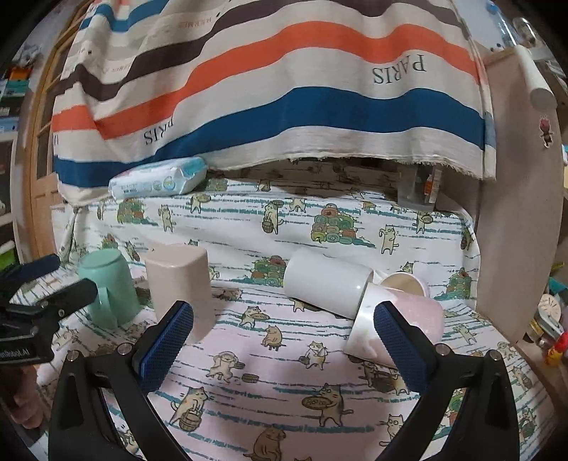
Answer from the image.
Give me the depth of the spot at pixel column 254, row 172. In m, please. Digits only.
0.482

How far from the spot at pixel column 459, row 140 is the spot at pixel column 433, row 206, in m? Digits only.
0.133

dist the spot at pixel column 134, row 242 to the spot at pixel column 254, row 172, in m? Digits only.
0.310

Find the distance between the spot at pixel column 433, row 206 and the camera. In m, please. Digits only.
0.321

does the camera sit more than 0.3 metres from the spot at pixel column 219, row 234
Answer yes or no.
yes

